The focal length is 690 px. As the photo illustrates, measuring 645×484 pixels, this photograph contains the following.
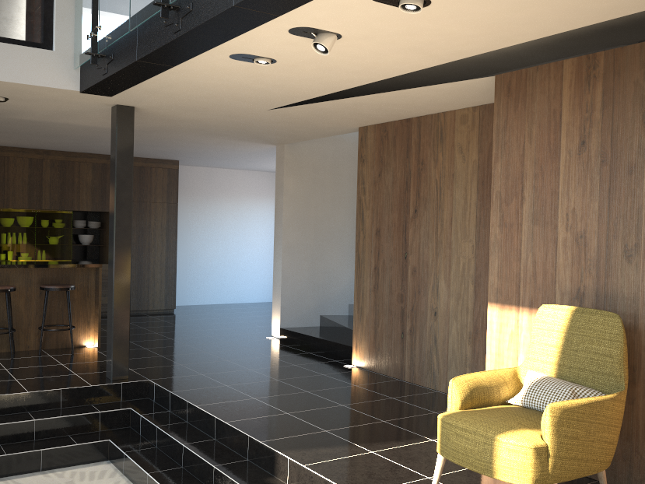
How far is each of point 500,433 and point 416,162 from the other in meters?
3.83

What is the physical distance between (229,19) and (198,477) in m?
3.30

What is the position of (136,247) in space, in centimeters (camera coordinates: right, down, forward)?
(-320, 10, 1182)

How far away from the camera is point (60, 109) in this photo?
7042 mm

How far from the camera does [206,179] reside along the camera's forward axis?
44.2ft

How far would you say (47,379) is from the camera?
6.68 meters

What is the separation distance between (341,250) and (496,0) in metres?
6.56

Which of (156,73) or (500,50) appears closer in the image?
(156,73)

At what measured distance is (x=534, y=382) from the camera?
4133 mm

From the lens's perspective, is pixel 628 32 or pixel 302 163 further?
pixel 302 163

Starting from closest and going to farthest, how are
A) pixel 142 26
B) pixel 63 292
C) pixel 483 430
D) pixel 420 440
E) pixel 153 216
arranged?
pixel 483 430 → pixel 142 26 → pixel 420 440 → pixel 63 292 → pixel 153 216

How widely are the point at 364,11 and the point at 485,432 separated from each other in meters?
2.32

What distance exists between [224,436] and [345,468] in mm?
1327

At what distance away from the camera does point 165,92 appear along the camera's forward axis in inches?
237

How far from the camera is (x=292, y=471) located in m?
4.55

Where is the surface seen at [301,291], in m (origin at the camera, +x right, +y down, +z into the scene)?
(-0.30, 0.69, 9.69)

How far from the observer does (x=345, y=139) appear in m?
9.83

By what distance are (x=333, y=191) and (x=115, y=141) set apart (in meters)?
3.82

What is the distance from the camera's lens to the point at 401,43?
4280 mm

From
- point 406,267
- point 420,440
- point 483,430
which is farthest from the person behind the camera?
point 406,267

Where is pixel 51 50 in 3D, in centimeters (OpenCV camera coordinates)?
(-236, -167, 599)

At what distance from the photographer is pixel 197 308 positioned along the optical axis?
1284cm

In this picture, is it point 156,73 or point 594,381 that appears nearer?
point 594,381
